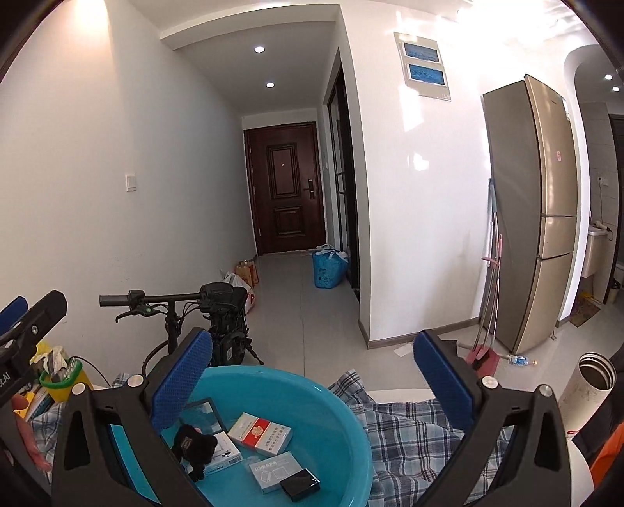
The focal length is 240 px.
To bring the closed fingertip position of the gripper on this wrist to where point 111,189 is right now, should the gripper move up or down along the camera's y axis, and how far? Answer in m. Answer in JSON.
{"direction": "up", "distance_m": 0.374}

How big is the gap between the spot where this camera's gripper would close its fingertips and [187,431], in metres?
0.292

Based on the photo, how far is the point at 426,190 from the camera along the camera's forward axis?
1.270 metres

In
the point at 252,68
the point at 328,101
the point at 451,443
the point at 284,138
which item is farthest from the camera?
the point at 284,138

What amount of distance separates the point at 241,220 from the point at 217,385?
10.508ft

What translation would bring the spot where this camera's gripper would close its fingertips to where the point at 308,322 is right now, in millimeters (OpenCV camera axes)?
(-22, 492, 1880)

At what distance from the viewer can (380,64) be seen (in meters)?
1.025

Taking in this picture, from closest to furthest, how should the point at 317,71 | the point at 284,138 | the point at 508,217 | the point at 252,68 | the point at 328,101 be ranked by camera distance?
1. the point at 508,217
2. the point at 252,68
3. the point at 317,71
4. the point at 328,101
5. the point at 284,138

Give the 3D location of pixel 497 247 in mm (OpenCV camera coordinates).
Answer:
(1158, -83, 1155)

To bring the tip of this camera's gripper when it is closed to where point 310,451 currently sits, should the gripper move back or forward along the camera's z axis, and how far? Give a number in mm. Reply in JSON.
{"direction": "forward", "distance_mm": 131}

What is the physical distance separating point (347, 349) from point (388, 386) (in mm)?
449

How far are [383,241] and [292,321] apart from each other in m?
1.098

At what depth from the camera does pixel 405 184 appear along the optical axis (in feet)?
4.138

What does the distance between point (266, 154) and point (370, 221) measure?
3007mm

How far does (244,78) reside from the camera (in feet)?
6.764

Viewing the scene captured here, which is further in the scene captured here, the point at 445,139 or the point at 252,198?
the point at 252,198

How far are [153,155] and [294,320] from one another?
170.7cm

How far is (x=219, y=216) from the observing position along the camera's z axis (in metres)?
2.394

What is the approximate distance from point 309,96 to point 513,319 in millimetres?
3543

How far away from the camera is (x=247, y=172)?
373.7cm

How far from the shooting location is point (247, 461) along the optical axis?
251 mm

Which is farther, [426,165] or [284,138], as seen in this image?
[284,138]

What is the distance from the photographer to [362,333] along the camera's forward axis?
1.744m

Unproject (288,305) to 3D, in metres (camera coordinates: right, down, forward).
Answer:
(-0.216, 0.440, 2.333)

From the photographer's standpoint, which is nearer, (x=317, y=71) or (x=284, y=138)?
(x=317, y=71)

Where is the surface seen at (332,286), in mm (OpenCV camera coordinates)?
(237, 288, 2647)

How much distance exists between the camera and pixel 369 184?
126.2cm
